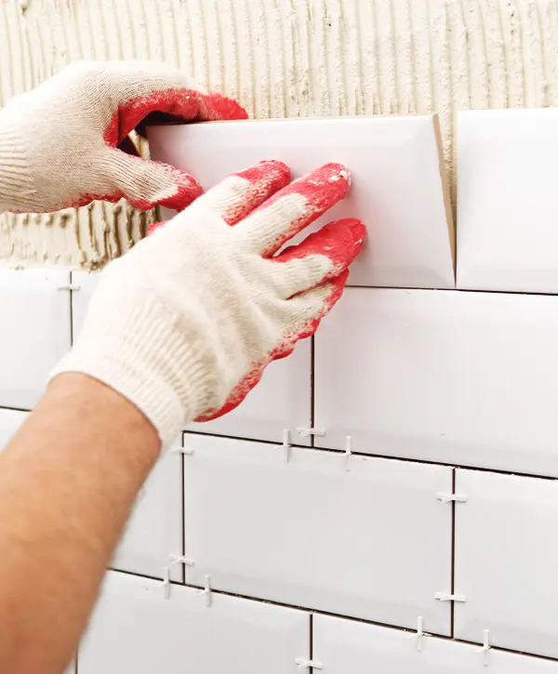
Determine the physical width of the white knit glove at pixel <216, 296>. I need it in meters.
Around 0.090 meters across.
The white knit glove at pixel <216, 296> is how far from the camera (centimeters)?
I'd say 61.3 centimeters.
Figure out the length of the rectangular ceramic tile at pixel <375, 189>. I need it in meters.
Best guess, 0.193 meters.
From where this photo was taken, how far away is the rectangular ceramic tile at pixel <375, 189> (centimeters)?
71.3 centimeters from the camera.
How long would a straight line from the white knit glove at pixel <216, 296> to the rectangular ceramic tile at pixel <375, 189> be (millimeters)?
Estimated: 153 millimeters.
